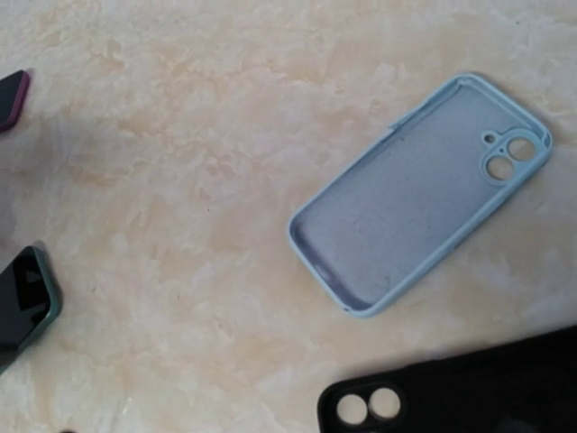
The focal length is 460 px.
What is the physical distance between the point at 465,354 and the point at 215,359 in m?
0.14

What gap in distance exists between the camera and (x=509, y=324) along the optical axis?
216 mm

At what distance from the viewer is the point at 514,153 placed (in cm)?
24.3

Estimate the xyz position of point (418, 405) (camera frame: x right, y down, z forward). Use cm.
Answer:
(6.7, 9.4, 21.5)

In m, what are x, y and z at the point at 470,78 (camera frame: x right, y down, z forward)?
(0.114, -0.084, 0.264)

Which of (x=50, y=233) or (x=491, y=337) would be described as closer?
(x=491, y=337)

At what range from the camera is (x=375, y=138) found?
0.913 ft

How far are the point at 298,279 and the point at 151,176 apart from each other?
0.466 ft

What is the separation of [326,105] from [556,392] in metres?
0.22

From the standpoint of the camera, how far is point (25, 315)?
320 millimetres

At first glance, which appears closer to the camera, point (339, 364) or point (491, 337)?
point (491, 337)

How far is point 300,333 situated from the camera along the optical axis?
253 millimetres

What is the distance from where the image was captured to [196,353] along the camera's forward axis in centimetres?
27.1

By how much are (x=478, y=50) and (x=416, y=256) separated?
14.3cm

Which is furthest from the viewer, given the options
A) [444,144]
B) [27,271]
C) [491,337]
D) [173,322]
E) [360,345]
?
[27,271]

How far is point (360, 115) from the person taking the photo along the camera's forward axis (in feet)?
0.94

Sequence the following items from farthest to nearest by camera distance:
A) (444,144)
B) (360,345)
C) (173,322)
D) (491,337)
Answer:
(173,322) → (444,144) → (360,345) → (491,337)

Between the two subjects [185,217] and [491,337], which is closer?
[491,337]

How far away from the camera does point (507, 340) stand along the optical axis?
21.4cm

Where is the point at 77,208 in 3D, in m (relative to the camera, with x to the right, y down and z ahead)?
(-0.165, -0.006, 0.349)

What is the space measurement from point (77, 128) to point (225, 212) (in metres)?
0.18

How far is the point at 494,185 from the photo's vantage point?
24.1 centimetres

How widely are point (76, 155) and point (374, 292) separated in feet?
0.90
